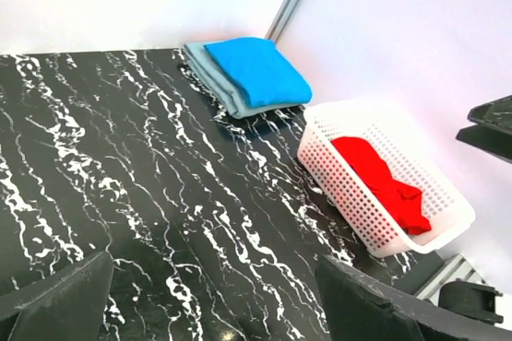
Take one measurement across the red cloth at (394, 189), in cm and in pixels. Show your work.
Actual size: about 25.5 cm
Endpoints: (351, 137), (428, 229)
Apparent size = sqrt((428 - 351)^2 + (229 - 137)^2) = 120 px
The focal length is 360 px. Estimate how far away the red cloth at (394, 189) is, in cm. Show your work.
Depth = focal length * actual size / apparent size = 360 * 25.5 / 120 = 76.5 cm
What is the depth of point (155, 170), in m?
0.614
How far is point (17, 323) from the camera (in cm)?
8.1
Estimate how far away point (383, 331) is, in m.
0.091
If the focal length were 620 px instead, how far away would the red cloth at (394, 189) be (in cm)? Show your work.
Depth = focal length * actual size / apparent size = 620 * 25.5 / 120 = 131.8 cm
